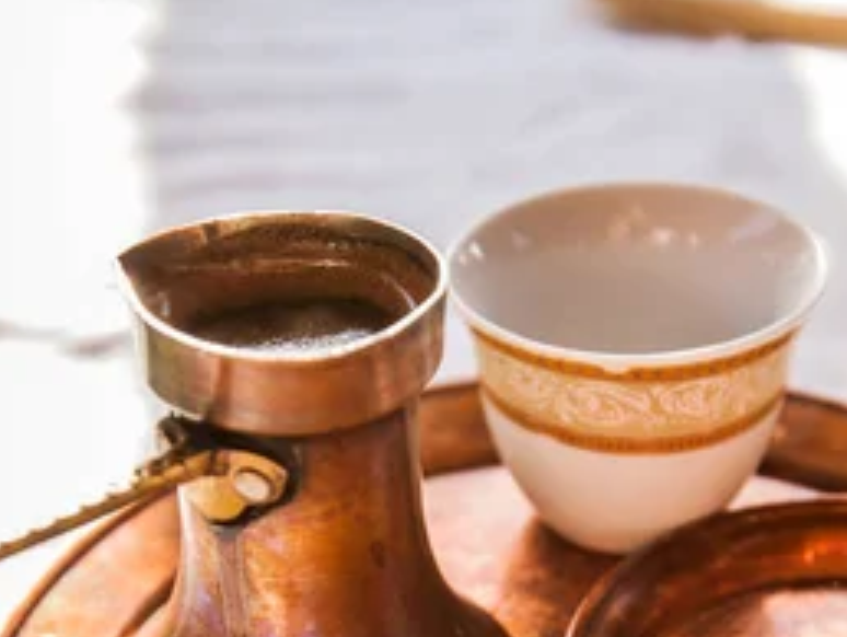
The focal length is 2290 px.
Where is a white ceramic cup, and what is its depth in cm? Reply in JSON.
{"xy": [635, 349], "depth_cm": 43.8}
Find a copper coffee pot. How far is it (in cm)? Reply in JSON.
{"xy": [310, 563], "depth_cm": 34.8}
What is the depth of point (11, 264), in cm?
54.4
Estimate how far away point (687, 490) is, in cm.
40.5
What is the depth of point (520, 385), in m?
0.397
